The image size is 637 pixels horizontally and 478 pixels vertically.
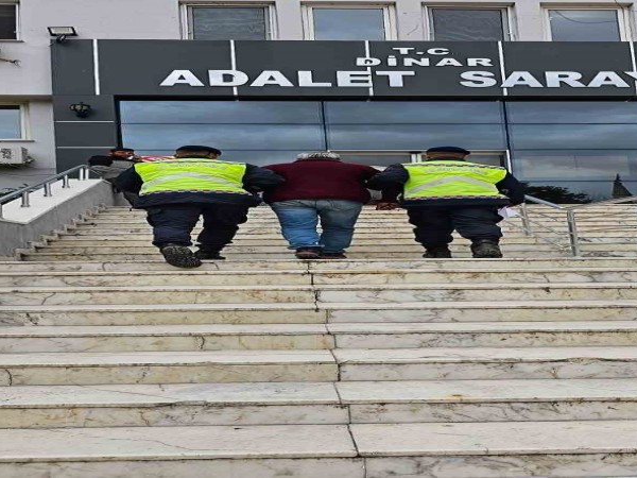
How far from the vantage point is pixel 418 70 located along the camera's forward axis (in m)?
16.1

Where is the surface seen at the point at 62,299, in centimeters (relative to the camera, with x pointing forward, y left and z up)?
(569, 205, -48)

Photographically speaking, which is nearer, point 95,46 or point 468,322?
point 468,322

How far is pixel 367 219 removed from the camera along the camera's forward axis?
430 inches

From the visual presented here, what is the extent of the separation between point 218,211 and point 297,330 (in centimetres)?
258

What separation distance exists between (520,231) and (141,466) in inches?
316

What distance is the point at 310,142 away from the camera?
639 inches

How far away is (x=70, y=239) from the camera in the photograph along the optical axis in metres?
9.81

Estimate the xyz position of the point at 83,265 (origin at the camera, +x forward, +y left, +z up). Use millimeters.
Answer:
(6734, 2224, -247)

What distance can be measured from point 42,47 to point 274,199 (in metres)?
11.2

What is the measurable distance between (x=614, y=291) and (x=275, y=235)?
520 centimetres

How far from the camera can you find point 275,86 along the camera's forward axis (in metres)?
16.0

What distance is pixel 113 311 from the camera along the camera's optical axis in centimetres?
529

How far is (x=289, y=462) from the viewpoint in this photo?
322 cm

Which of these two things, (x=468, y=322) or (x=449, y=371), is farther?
(x=468, y=322)

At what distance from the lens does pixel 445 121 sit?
16.5 m

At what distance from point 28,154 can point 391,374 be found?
13874 millimetres

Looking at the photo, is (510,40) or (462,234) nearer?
(462,234)

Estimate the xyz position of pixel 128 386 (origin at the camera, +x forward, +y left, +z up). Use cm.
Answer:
(415, 111, -86)

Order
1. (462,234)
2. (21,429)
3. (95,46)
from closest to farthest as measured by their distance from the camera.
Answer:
(21,429) < (462,234) < (95,46)

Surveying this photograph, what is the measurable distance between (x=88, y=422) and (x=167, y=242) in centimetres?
306

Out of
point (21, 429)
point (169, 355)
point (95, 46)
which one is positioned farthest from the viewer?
point (95, 46)

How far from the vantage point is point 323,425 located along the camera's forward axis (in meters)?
3.69
